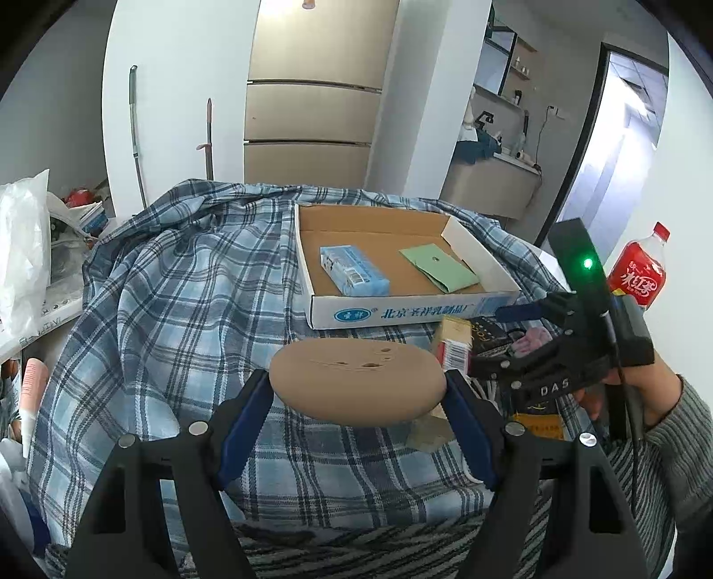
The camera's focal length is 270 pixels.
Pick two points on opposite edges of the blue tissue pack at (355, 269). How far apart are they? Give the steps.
True size ~ 4.5 cm
Edge pixels: (337, 288), (367, 258)
Apparent size = sqrt((367 - 337)**2 + (288 - 258)**2) = 42 px
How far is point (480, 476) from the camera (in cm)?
6.5
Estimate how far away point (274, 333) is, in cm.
22.9
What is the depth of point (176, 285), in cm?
24.7
